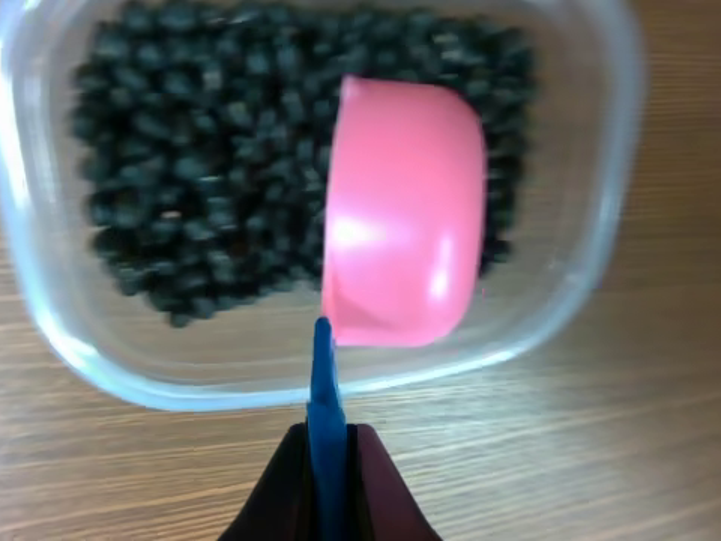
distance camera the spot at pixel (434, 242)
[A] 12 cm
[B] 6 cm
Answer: [A]
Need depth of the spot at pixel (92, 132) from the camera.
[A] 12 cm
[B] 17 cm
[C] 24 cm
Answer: [A]
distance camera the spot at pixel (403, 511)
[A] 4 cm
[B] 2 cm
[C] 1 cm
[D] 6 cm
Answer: [D]
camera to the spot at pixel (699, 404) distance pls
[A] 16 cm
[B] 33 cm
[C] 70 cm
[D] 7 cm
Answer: [B]
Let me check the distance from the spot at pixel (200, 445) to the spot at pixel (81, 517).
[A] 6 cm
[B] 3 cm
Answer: [A]
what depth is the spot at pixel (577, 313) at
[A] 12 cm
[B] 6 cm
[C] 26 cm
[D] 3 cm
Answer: [C]
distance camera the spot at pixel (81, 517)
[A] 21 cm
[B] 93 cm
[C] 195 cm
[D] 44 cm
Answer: [A]
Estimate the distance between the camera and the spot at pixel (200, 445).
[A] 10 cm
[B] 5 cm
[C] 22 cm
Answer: [C]
